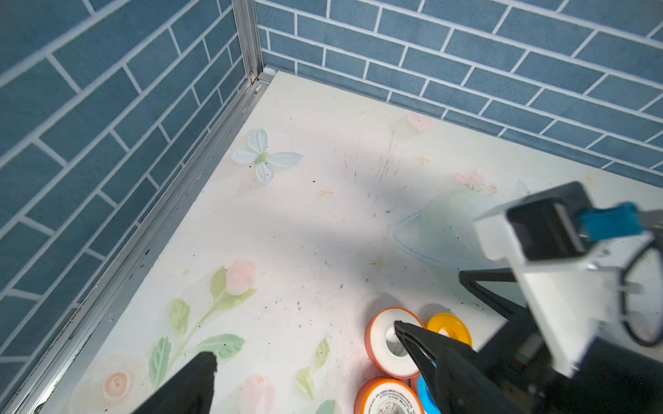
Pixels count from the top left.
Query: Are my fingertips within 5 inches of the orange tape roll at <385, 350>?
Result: nope
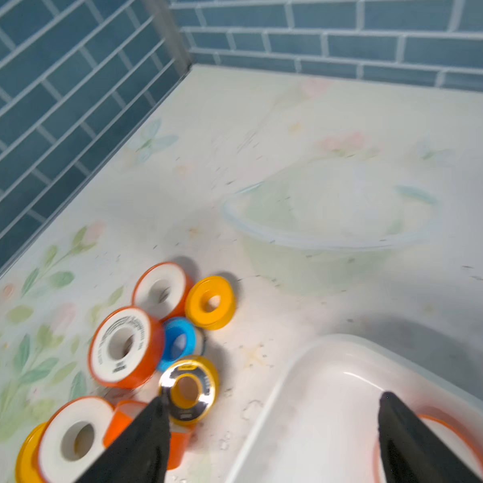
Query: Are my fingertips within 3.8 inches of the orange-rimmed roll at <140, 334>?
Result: nope
